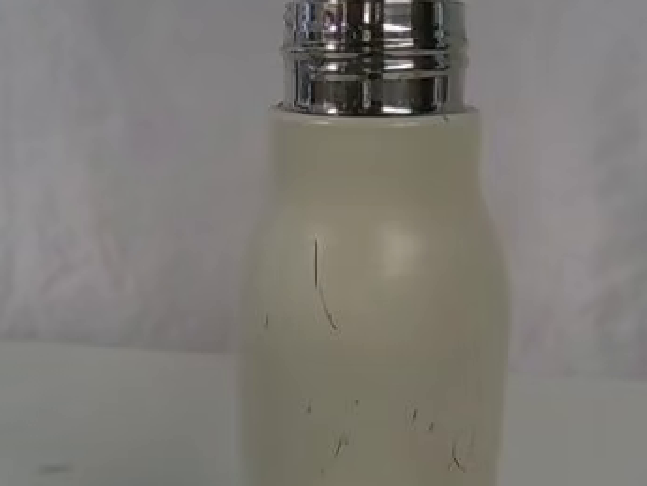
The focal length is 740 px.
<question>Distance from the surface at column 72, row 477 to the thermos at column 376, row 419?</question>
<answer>roughly 288 mm</answer>
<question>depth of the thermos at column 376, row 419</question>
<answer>roughly 149 mm</answer>
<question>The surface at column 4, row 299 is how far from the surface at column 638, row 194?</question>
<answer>roughly 514 mm</answer>
